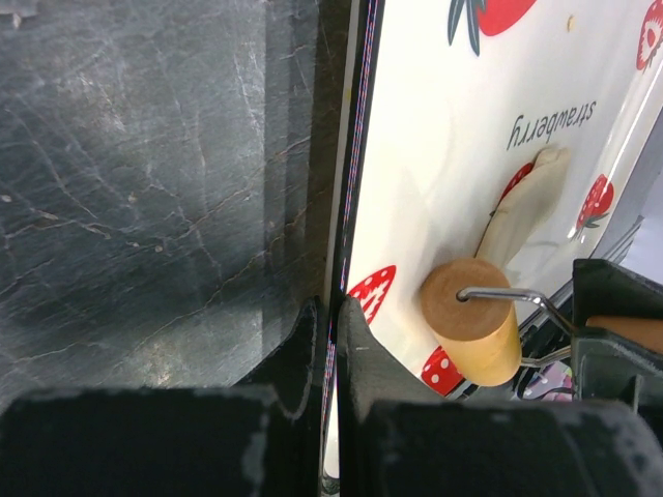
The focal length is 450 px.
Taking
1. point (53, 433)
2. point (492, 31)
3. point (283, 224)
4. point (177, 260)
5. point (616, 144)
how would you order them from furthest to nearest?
1. point (616, 144)
2. point (492, 31)
3. point (283, 224)
4. point (177, 260)
5. point (53, 433)

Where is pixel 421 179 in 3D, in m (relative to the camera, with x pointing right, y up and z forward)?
(0.033, 0.025, 0.164)

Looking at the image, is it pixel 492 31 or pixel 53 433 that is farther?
pixel 492 31

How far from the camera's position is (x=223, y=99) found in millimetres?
100

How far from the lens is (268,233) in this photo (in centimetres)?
12.8

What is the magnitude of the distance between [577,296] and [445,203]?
78 mm

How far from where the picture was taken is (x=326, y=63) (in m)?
0.115

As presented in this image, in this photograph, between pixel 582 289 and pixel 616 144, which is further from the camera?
pixel 616 144

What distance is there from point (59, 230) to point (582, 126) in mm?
285

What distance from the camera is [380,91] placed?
12.7 cm

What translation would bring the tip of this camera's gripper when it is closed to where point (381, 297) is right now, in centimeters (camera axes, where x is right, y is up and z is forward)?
(2.0, -0.1, 3.2)

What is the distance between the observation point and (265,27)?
99mm

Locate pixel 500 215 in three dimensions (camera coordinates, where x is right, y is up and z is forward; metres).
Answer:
(0.086, 0.016, 0.225)

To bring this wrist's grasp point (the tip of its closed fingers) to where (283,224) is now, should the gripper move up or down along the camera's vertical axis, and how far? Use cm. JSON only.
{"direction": "up", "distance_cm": 2.6}

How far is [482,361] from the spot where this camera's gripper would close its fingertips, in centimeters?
8.8

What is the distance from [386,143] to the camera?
14.0cm

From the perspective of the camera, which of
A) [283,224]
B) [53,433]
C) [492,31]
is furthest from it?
[492,31]

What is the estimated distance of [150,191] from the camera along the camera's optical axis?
3.84 inches

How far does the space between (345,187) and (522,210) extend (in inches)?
6.04

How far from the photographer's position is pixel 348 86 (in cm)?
12.1

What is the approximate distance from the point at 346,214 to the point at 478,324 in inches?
3.33

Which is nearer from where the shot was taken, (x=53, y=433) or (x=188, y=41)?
(x=53, y=433)

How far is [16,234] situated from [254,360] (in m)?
0.085

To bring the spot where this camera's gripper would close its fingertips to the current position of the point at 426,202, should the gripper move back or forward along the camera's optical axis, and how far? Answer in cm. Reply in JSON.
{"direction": "forward", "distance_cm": 2.4}

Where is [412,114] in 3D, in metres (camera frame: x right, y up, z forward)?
(0.026, 0.043, 0.143)

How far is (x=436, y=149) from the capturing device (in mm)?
163
